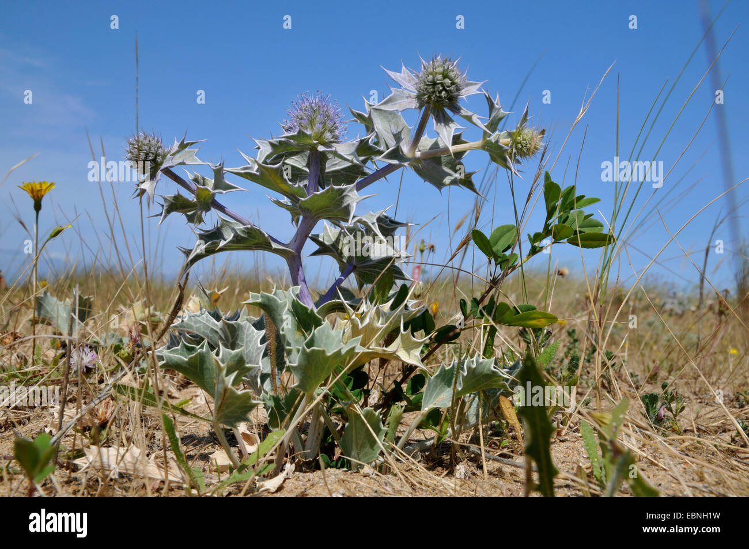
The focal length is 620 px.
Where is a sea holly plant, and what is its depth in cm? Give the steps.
Pixel: (363, 251)
Edges: (236, 464), (468, 82)
Size in the image = sqrt((468 - 236)^2 + (464 - 82)^2) = 447 px
Actual size: about 32.9 cm
Depth = focal length * actual size / size in the image = 620 * 32.9 / 447 = 45.6 cm
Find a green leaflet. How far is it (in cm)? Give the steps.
Pixel: (537, 431)
Edges: (526, 356), (547, 496)
Size in the image = sqrt((547 - 526)^2 + (496 - 356)^2) = 142 px
Actual size: about 7.0 cm
Depth = focal length * actual size / size in the image = 620 * 7.0 / 142 = 30.6 cm
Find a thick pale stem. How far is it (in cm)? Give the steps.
Pixel: (456, 149)
Edges: (416, 156), (509, 140)
Size in the image = sqrt((509 - 416)^2 + (156 - 140)^2) = 94 px
Actual size: about 7.1 cm
Depth = focal length * actual size / size in the image = 620 * 7.1 / 94 = 46.8 cm
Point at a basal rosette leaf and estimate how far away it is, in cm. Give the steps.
Pixel: (224, 344)
Edges: (172, 329), (283, 360)
Size in the image = sqrt((283 - 172)^2 + (360 - 329)^2) = 115 px
Actual size: about 8.2 cm
Depth = focal length * actual size / size in the image = 620 * 8.2 / 115 = 44.2 cm
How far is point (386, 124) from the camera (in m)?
0.47
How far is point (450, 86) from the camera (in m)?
0.46
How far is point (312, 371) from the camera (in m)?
0.37
